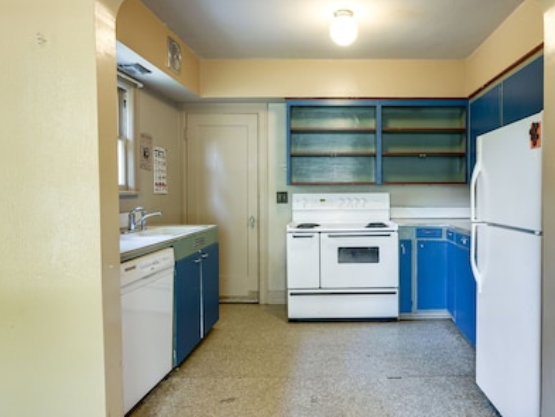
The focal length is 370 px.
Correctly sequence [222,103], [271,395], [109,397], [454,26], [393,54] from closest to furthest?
[109,397] < [271,395] < [454,26] < [393,54] < [222,103]

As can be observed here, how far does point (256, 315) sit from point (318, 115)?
2.15m

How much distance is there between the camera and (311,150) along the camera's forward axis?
3.80 metres

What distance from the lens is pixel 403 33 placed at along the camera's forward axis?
2.89 meters

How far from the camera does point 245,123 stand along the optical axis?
4089 mm

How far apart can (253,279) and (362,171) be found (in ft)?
5.49

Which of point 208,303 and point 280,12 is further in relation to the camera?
point 208,303

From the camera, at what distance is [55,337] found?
1435 millimetres

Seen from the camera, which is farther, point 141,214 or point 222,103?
point 222,103

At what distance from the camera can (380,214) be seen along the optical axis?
3.83 m

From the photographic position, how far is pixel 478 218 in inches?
78.3

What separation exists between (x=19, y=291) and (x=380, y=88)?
10.6 ft

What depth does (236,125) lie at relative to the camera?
410cm

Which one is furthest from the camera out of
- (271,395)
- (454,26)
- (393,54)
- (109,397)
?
(393,54)

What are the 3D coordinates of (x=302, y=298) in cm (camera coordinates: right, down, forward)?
(27, 84, 347)

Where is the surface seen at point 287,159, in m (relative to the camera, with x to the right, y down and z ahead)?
(0.13, -0.51, 3.75)

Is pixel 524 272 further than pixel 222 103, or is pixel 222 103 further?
pixel 222 103

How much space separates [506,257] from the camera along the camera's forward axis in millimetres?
1627

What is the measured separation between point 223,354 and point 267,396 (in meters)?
0.73

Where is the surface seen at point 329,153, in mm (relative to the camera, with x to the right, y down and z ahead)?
(561, -569, 3715)

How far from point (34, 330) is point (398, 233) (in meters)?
2.80

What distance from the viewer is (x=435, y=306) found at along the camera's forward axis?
336cm

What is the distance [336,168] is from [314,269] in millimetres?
1122
